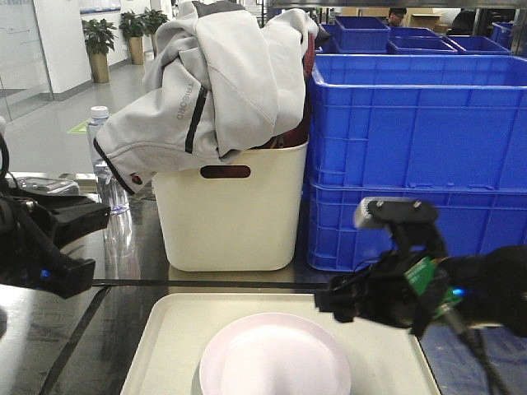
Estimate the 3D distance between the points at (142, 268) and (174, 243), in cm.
9.8
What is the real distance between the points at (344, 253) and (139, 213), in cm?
46.5
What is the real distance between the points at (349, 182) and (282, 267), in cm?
19.0
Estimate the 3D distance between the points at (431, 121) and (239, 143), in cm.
29.1
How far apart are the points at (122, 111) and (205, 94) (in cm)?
11.7
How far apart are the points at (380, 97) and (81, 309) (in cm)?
55.5
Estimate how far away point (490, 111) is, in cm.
57.9
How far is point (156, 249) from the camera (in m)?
0.780
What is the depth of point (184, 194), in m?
0.628
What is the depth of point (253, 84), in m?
0.503
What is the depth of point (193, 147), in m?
0.500
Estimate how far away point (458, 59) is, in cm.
83.6
